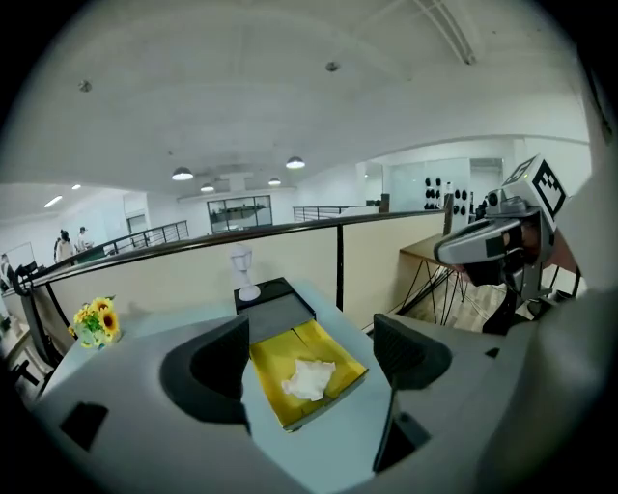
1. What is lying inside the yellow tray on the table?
A crumpled white item resembling tissue or cloth is lying inside the yellow tray.
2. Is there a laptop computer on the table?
No, there is no laptop computer on the table.
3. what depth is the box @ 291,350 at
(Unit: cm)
33.7 centimeters
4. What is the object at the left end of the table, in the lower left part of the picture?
Yellow sunflowers in a vase
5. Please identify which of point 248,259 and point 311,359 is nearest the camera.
Point 311,359
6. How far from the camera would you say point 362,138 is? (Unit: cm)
293.1 centimeters
